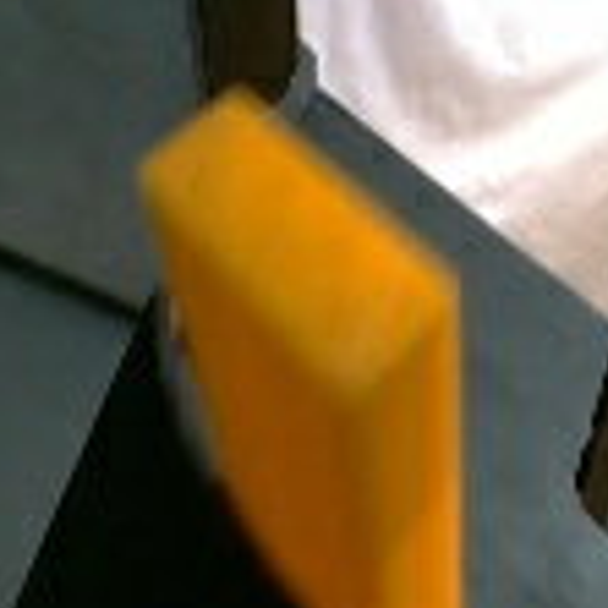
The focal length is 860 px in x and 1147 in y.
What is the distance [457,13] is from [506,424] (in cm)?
35.9

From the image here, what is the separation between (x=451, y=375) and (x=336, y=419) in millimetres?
20

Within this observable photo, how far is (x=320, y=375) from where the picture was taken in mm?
114

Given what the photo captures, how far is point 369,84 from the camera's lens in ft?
2.517

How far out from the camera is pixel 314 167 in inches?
5.30

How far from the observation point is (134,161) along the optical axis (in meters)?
0.491

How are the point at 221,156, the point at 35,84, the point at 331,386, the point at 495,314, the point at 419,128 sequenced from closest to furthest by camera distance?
the point at 331,386
the point at 221,156
the point at 35,84
the point at 495,314
the point at 419,128

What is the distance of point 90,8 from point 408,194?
0.712 ft

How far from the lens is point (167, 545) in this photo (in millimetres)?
182

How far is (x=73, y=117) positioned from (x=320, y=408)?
373 mm

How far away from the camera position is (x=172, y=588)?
0.179 metres

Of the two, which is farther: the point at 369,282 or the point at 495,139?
the point at 495,139

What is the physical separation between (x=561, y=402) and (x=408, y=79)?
34.0 centimetres

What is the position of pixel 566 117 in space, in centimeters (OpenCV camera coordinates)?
(19.6, -10.3, 64.1)

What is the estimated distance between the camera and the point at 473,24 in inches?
28.34

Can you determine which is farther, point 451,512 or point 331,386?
point 451,512

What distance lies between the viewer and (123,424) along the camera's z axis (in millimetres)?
195

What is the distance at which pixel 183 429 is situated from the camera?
0.607 ft

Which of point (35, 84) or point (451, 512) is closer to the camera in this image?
point (451, 512)

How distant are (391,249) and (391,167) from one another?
485 millimetres

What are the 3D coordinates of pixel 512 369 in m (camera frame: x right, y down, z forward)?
(0.118, 0.028, 0.478)

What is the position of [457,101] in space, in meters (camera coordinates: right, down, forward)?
(0.126, -0.122, 0.710)

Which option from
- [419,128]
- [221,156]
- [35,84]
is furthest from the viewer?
[419,128]
